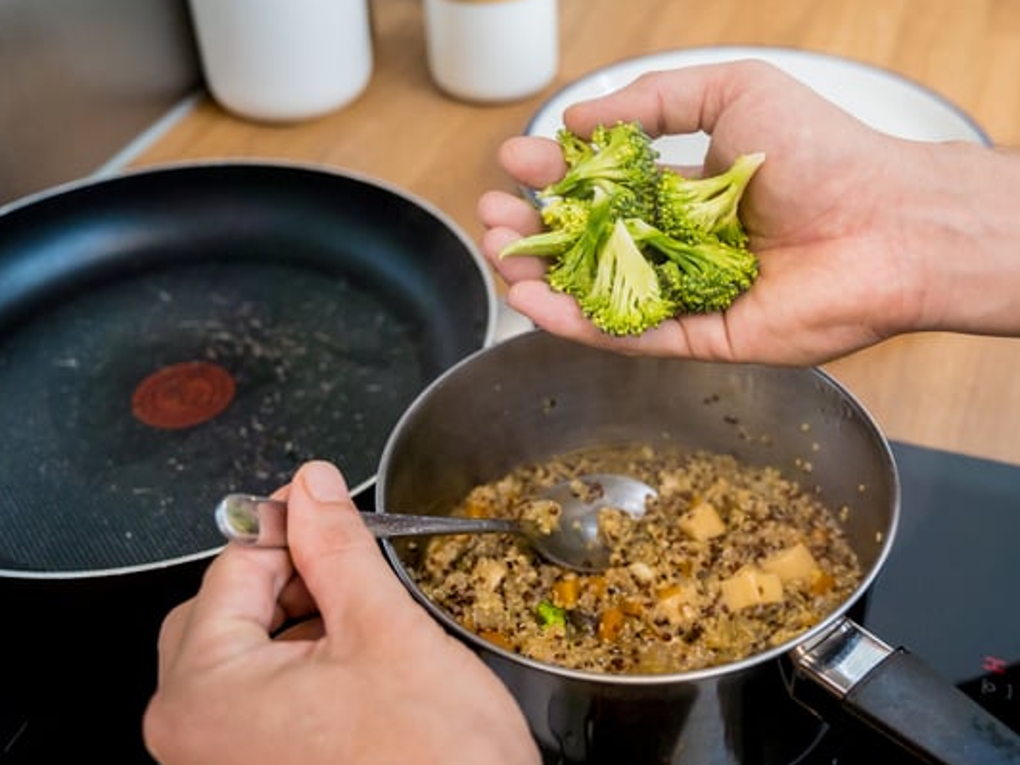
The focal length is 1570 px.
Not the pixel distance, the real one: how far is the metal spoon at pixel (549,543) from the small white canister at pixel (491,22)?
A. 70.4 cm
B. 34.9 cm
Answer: B. 34.9 cm
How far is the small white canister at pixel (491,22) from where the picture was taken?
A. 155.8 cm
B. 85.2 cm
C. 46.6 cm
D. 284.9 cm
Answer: B. 85.2 cm
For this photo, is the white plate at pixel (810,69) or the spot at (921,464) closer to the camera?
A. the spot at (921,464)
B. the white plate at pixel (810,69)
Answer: A. the spot at (921,464)
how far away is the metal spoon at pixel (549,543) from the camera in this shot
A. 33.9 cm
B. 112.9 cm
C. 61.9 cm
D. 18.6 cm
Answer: C. 61.9 cm
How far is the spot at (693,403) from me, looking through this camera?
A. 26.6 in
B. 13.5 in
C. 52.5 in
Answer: A. 26.6 in
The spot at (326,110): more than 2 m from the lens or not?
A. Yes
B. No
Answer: B. No
